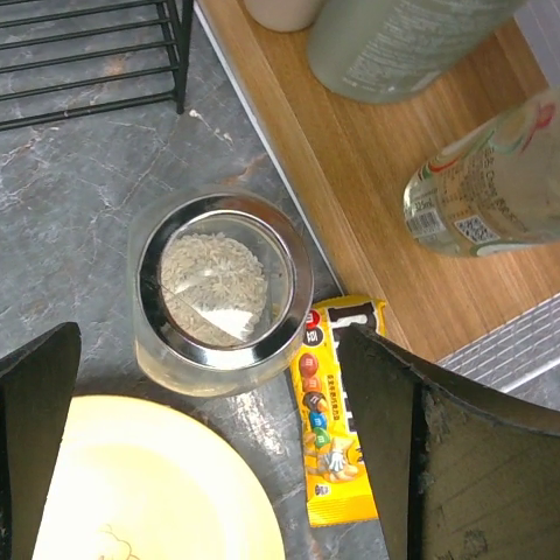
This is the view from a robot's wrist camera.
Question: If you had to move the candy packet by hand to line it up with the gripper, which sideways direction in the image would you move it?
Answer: Left.

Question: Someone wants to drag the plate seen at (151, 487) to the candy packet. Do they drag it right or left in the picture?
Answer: Right.

